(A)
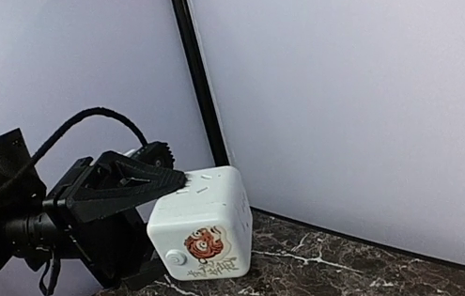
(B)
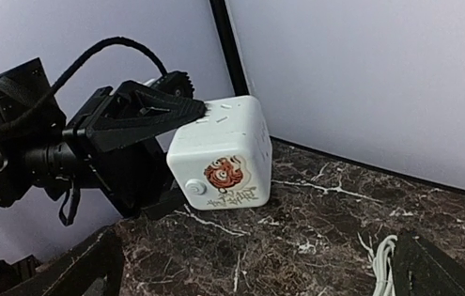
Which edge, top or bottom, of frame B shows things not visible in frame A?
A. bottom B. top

A.

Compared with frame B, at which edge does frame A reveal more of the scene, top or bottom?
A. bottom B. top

B.

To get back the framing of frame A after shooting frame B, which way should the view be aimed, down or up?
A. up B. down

A.

